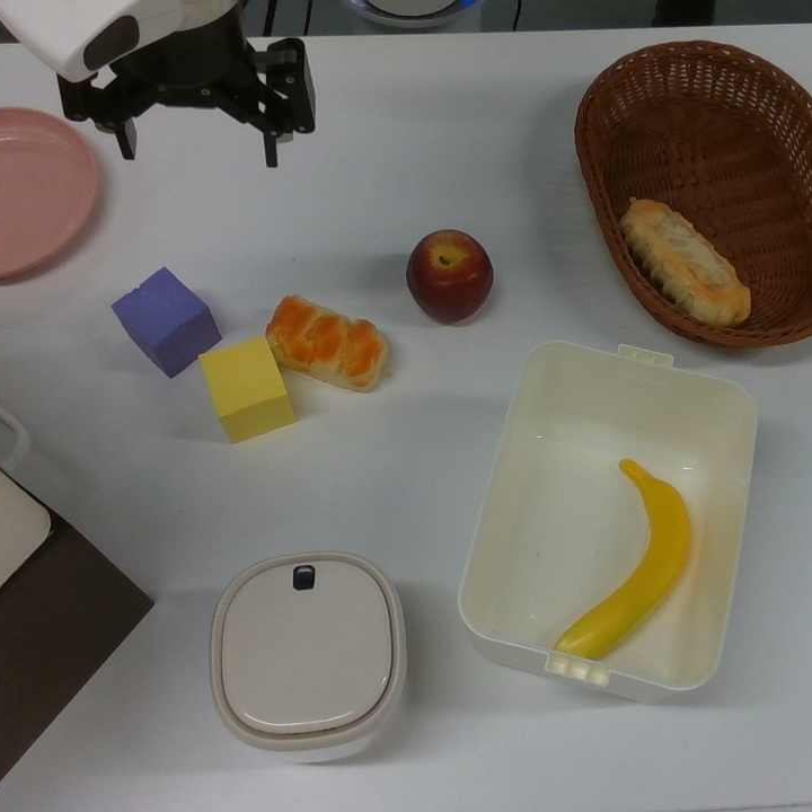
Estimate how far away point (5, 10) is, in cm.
47.7
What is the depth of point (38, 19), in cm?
47.3
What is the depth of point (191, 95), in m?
0.611
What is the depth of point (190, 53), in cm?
54.2
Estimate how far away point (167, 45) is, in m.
0.533
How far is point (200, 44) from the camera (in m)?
0.539
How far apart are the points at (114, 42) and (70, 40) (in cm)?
2.6
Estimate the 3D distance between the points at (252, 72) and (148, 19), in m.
0.108
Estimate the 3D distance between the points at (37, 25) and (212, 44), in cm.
9.8
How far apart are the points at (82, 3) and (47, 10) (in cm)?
1.7
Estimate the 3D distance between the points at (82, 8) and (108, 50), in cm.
2.5
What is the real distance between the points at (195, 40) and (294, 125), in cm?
11.3
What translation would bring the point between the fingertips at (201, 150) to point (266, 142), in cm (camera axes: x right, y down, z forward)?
5.0, 0.1, -2.4
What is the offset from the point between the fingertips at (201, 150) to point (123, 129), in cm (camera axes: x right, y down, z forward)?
-3.8, -0.3, -4.2
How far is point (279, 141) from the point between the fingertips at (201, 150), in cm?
6.0
